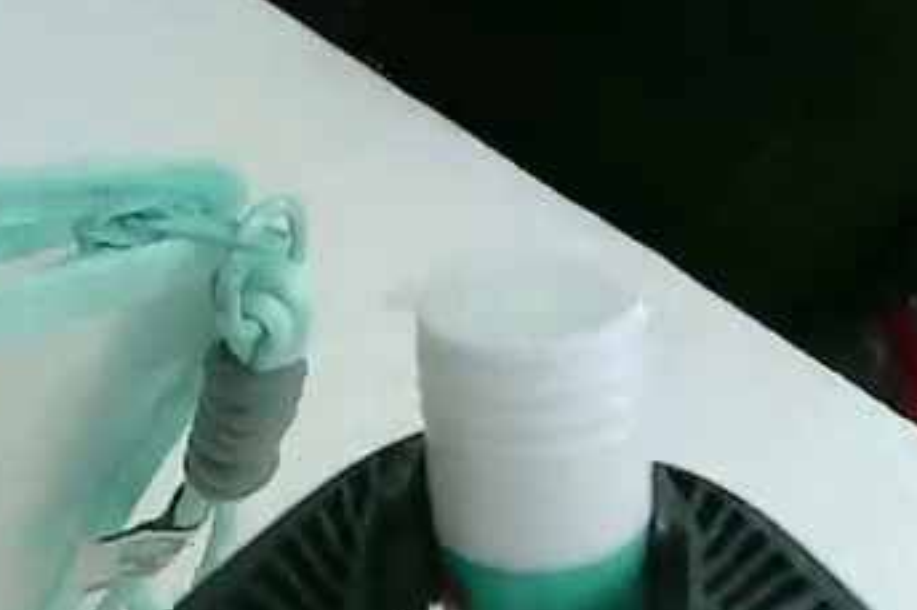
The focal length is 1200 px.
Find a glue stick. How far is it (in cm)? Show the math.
Location: (531, 355)
Edge pixels: (446, 597), (637, 590)
Apparent span = √((637 - 446)² + (597 - 590)²) = 191 px
Physical span ≈ 2.0 cm
Distance from the camera = focal length · physical span / apparent span = 1200 · 2.0 / 191 = 12.6 cm
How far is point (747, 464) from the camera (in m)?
0.507
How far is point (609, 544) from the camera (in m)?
0.125
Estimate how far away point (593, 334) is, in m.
0.117
